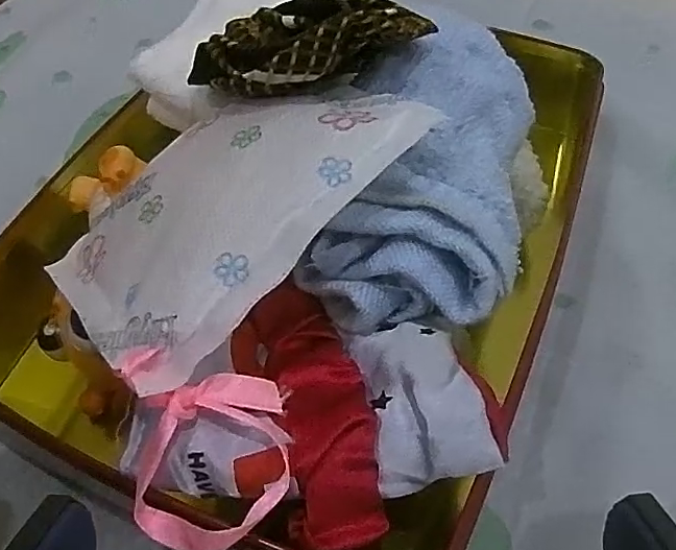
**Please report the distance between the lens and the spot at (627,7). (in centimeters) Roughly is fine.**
About 35 centimeters

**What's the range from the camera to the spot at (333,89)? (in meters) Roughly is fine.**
About 0.16 meters

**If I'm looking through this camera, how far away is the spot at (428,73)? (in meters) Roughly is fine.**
About 0.17 meters

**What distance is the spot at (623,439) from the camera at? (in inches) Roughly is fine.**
About 8 inches

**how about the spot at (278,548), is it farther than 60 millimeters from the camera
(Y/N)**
Y

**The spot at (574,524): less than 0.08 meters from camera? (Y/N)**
N

